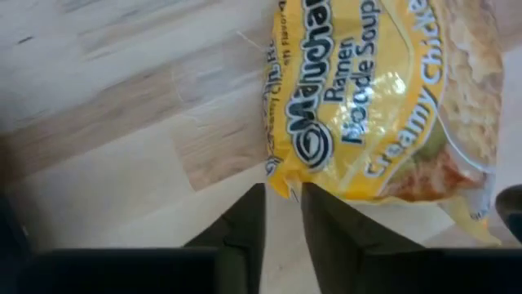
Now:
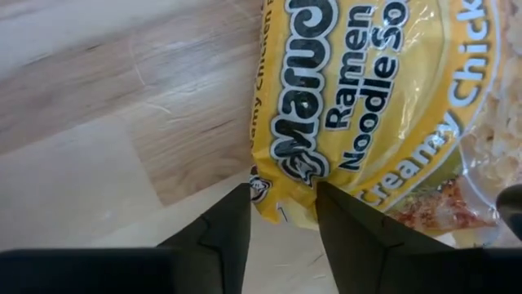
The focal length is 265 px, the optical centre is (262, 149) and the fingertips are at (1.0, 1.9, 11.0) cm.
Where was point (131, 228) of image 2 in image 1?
[169, 208]
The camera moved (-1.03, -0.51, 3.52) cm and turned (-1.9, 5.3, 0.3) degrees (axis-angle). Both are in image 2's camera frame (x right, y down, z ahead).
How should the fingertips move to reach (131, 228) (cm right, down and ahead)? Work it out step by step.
Same point in image 1: (169, 208)
Lens distortion: small
With the camera's turn undone = (169, 208) rotated by (1.9, -5.3, -0.3) degrees = (142, 201)
Shift in y = 201 - 228 = -27 px
Pixels from centre = 201 - 149 = 52 px
Depth = (focal length * move down - pixels from centre * move ahead) / shift = (265 * (-0.51) - 52 * 3.52) / (-27) = (-135.15 - 183.04) / (-27) = -318.19 / (-27) = 11.8 cm
Right of the camera = (x - centre x) * depth / focal length = (131 - 262) * 11.8 / 265 = -5.8 cm
Down from the camera = (y - centre y) * depth / focal length = (228 - 149) * 11.8 / 265 = 3.5 cm
Offset = (right, down, depth) - fingertips = (-5.8, 3.5, 11.8) - (1.0, 1.9, 11.0) = (-6.8, 1.6, 0.8) cm
Between the fingers? no
